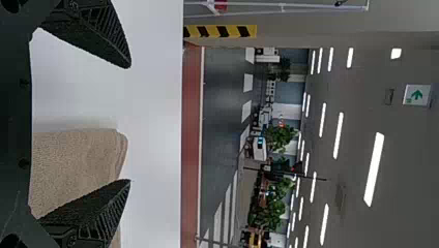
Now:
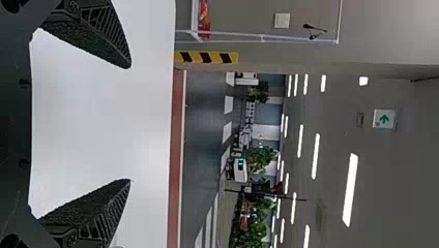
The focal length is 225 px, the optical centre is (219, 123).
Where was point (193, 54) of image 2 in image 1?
[209, 28]
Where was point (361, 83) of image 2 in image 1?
[393, 56]
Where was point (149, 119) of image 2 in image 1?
[158, 85]
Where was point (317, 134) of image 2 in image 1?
[340, 113]
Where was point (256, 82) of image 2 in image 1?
[277, 59]
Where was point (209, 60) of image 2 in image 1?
[227, 34]
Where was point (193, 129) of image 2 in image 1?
[211, 107]
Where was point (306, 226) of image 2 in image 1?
[326, 205]
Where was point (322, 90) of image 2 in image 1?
[348, 66]
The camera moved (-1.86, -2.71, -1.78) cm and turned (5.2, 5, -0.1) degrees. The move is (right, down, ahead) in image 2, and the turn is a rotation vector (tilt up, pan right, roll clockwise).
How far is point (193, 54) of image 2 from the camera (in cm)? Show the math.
In image 1: (209, 28)
Lens distortion: small
With the camera's turn undone = (209, 28) rotated by (-5.2, -5, 0.1) degrees = (190, 51)
Disparity in x = 190 − 193 = -3 px, too small to triangulate
Depth by eye ≈ 210.1 cm
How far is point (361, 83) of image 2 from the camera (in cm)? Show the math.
In image 1: (393, 56)
Lens distortion: small
With the camera's turn undone = (393, 56) rotated by (-5.2, -5, 0.1) degrees = (360, 81)
Disparity in y = 81 − 83 = -2 px, too small to triangulate
Depth by eye ≈ 369.4 cm
